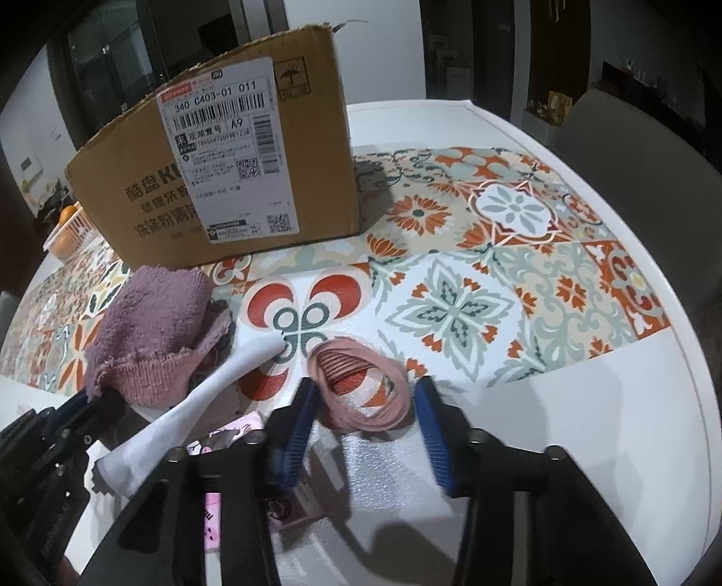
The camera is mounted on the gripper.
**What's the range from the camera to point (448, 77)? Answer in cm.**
The depth is 223.9 cm.

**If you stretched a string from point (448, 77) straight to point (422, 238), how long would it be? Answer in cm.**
approx 344.2 cm

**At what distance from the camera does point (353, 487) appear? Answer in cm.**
I'd estimate 10.9 cm.

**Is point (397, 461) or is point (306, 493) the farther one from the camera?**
It would be point (397, 461).

